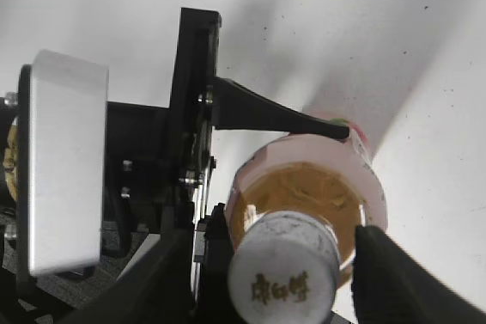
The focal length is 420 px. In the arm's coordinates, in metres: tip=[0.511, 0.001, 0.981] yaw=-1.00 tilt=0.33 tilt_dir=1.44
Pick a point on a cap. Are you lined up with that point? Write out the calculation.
Cap: pixel (283, 277)
Going straight down, the gripper lands at: (273, 259)
Error right in the picture ≈ 0.006 m
Error up in the picture ≈ 0.002 m
Picture right, in the arm's axes = (cos(yaw), sin(yaw)) = (cos(-1.00), sin(-1.00)) = (0.540, -0.841)
Picture up, in the arm's axes = (-sin(yaw), cos(yaw)) = (0.841, 0.540)
Move = error right × picture right + error up × picture up = 0.006 × (0.540, -0.841) + 0.002 × (0.841, 0.540) = (0.005, -0.004) m
New position = tip + move = (0.511, 0.001) + (0.005, -0.004) = (0.516, -0.003) m
Distance to move = √(0.005² + (-0.004)²) = 0.006 m
Lined up (within 0.02 m)? 0.006 < 0.02, so yes
